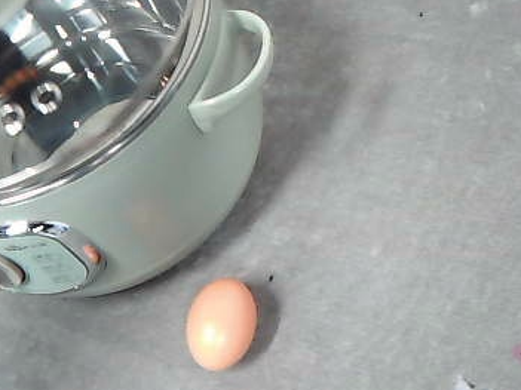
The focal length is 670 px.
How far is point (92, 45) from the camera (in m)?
0.471
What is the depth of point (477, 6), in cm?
48.8
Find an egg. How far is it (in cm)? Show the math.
Position in the image: (221, 315)
Opposite edges: (221, 279), (221, 369)
Size in the image = 369 − 279 = 90 px
Physical size ≈ 5.6 cm
Distance from the camera = focal length × physical size ÷ size in the image = 670 × 5.6 ÷ 90 = 41.7 cm
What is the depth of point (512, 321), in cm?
38.4
